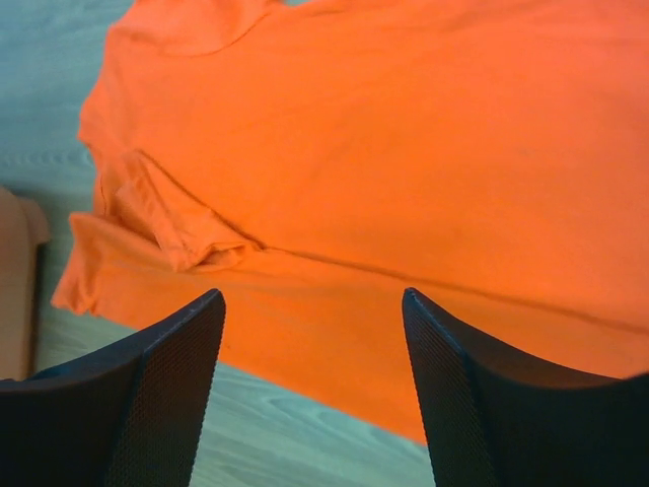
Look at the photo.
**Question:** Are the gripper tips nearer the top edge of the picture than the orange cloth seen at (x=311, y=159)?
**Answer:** No.

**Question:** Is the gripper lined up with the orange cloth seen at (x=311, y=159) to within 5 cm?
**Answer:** No.

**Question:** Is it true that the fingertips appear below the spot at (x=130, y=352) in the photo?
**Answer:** No.

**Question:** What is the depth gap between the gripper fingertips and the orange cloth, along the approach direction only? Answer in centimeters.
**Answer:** Approx. 17.4 cm.

